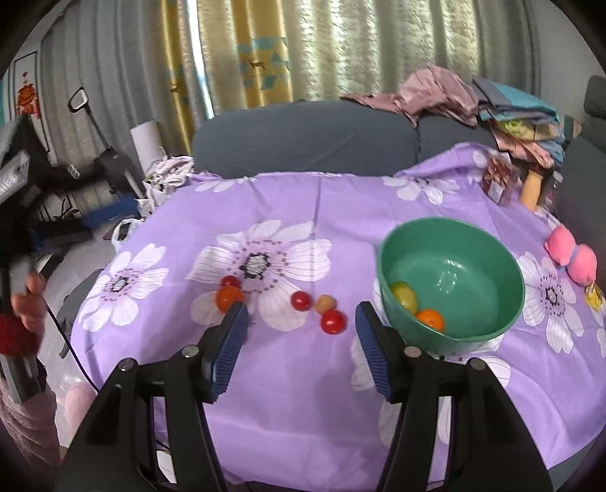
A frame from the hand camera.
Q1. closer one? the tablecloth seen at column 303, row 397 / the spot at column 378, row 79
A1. tablecloth seen at column 303, row 397

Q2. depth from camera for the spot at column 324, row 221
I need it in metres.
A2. 0.446

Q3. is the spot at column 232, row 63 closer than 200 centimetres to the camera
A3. yes

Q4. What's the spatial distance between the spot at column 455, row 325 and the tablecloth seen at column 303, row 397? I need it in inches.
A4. 8.3

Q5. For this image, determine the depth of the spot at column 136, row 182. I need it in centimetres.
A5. 117.6

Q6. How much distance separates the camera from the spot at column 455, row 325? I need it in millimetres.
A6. 247

